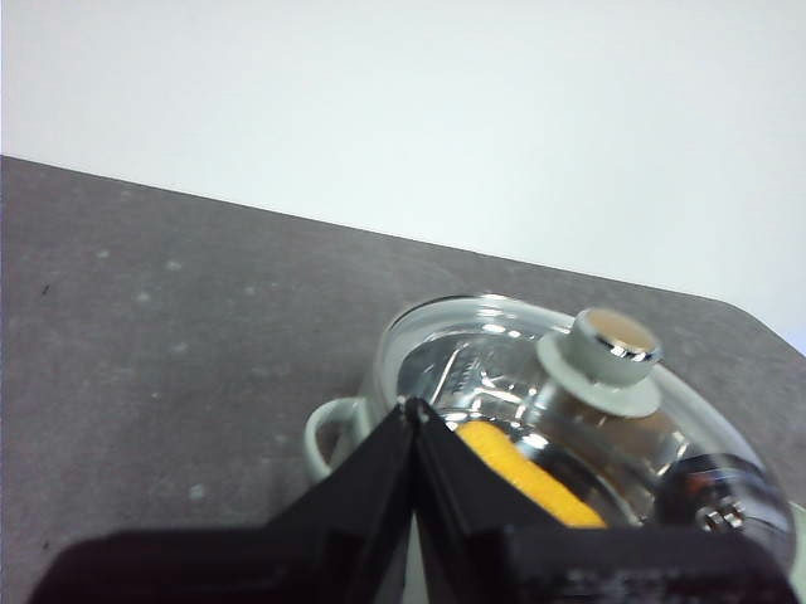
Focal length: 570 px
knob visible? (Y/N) Y
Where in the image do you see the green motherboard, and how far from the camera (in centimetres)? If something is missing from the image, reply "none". none
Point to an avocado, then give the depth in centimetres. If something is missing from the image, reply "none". none
